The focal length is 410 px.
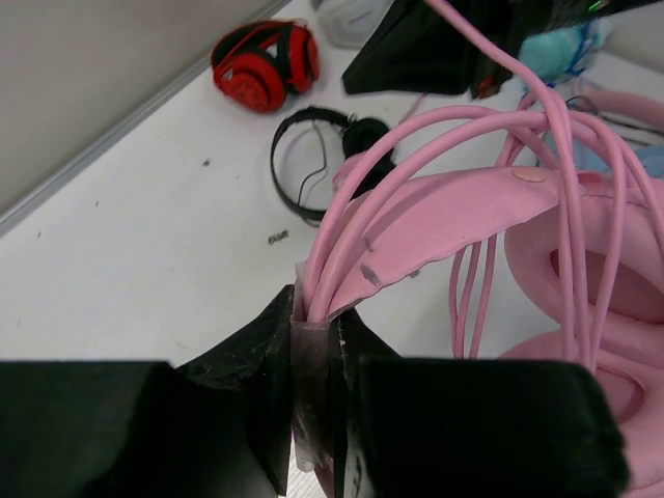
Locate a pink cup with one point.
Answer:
[581, 260]

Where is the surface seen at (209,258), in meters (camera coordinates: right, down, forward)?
(-0.156, 0.008, 0.516)

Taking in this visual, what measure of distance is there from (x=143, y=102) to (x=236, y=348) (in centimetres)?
69.3

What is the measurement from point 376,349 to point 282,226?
0.449 meters

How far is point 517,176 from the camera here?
0.129m

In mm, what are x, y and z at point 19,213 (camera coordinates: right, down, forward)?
(-444, -56, 572)

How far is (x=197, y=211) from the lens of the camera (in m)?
0.549

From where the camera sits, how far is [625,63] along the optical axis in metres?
0.611

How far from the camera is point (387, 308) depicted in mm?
473

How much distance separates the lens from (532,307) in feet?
1.513

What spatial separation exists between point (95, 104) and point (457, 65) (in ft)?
1.880

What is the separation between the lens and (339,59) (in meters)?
0.660

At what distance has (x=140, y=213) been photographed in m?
0.555

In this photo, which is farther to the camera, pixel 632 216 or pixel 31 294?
pixel 31 294

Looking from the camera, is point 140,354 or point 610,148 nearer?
point 610,148

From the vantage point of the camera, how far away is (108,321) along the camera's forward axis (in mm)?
488

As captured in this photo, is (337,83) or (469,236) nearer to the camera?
(469,236)

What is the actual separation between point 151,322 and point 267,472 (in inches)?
17.90
